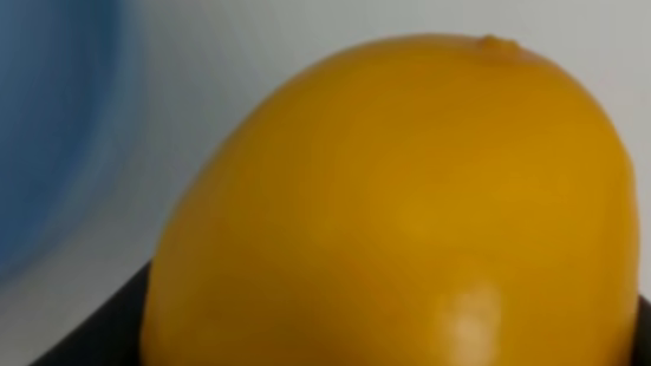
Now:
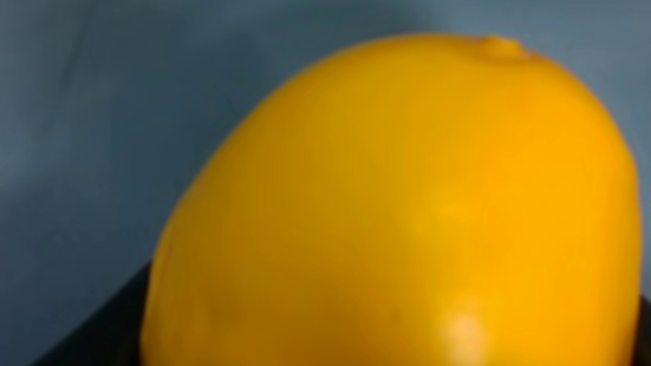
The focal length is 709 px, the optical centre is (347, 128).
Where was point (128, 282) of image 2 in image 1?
on the gripper
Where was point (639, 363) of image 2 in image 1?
on the gripper
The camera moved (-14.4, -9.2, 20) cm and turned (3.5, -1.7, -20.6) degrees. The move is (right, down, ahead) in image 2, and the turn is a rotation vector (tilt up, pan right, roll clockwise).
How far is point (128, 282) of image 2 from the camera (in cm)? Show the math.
Same point in image 1: it moves with the camera, so can't triangulate
Depth ≈ 11.0 cm
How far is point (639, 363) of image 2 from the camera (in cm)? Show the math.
Same point in image 1: it moves with the camera, so can't triangulate
Depth ≈ 10.1 cm
